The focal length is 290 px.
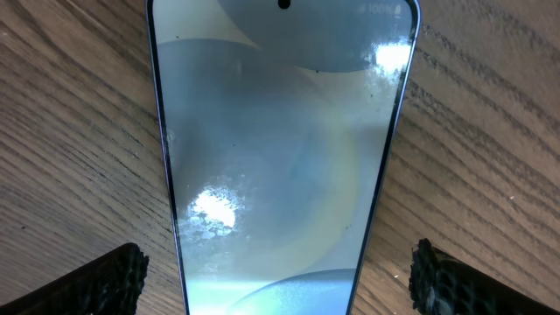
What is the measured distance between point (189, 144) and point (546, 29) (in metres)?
0.126

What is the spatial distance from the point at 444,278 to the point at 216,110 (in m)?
0.087

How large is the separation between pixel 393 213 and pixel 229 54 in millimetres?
91

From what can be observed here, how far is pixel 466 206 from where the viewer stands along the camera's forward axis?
0.120m

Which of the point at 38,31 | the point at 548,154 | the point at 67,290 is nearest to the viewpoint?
the point at 67,290

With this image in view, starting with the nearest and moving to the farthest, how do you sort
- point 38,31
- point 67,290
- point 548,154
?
point 67,290 → point 38,31 → point 548,154

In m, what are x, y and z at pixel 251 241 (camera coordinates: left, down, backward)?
(0.013, 0.036, -0.123)

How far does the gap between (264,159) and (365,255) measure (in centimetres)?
6.6

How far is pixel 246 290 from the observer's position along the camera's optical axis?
0.135 metres

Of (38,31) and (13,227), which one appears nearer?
(38,31)

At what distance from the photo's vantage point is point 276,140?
10.4 cm

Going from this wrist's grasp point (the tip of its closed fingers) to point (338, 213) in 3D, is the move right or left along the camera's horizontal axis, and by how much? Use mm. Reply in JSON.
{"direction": "right", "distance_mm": 25}

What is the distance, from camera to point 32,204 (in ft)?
0.379

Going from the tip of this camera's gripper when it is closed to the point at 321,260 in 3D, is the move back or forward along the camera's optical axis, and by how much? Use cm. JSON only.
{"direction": "forward", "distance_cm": 3.3}

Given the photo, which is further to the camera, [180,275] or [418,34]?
[180,275]

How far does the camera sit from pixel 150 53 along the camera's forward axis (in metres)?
0.092

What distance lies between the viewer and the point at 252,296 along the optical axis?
13.7 cm

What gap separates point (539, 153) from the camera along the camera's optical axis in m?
0.110

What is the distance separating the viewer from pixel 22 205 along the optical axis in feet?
0.379

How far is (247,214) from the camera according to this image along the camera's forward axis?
11.7 cm

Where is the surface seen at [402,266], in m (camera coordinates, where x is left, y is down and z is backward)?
(-0.057, 0.051, -0.133)

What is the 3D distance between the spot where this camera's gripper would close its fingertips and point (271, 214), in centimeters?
2.5

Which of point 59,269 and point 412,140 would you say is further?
point 59,269

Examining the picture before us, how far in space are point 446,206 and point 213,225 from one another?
99 millimetres

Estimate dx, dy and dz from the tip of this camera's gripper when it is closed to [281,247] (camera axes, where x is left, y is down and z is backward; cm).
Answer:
(-0.1, 0.5, -2.9)

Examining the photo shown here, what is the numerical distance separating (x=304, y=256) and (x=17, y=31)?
0.432 ft

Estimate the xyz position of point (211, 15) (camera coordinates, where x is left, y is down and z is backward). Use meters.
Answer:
(0.022, -0.045, -0.088)
